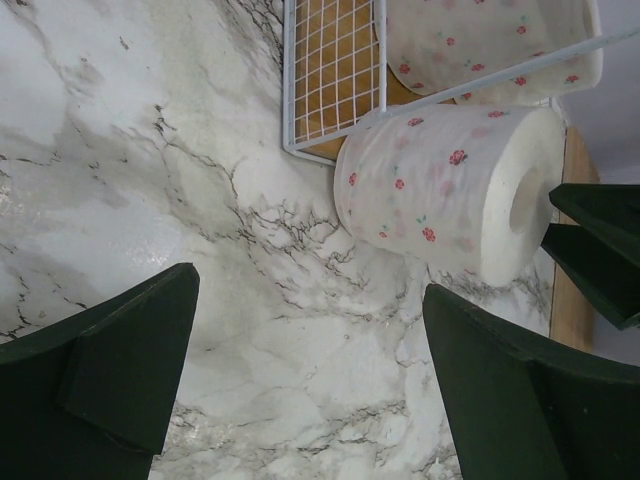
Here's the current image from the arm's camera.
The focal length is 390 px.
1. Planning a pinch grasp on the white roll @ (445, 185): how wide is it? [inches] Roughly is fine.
About 5 in, judging by the image.
